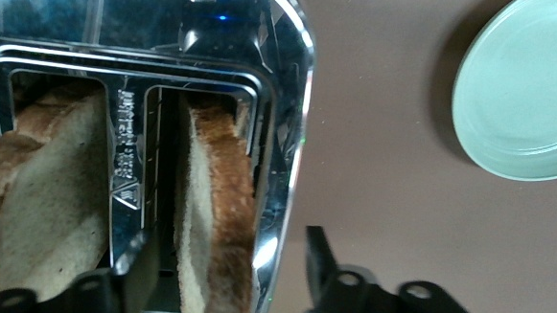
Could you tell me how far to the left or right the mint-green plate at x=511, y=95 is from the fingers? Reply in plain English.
Centering the tool tip on the mint-green plate at x=511, y=95 calls for a sideways translation of 250 millimetres to the right.
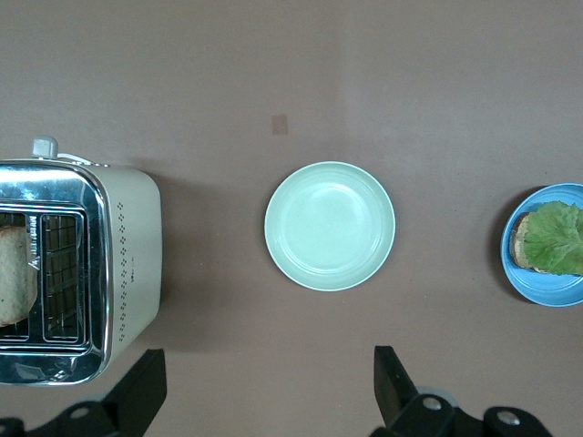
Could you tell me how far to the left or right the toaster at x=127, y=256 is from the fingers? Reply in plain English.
Centering the tool tip on the toaster at x=127, y=256 calls for a sideways translation of 189 millimetres to the left.
